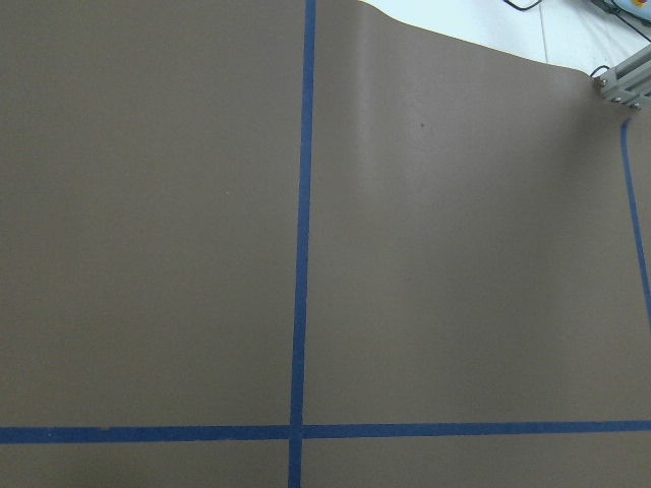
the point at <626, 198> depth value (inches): 21.4
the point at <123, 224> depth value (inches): 13.8
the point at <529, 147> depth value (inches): 20.1
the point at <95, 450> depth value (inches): 12.3
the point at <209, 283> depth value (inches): 14.2
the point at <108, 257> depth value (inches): 13.5
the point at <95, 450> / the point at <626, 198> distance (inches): 22.9
